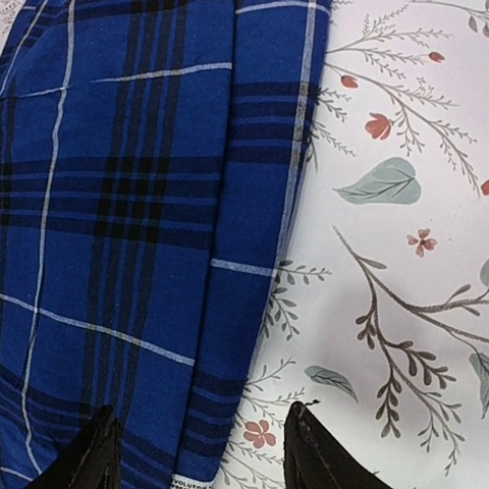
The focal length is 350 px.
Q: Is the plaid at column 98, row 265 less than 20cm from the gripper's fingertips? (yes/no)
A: yes
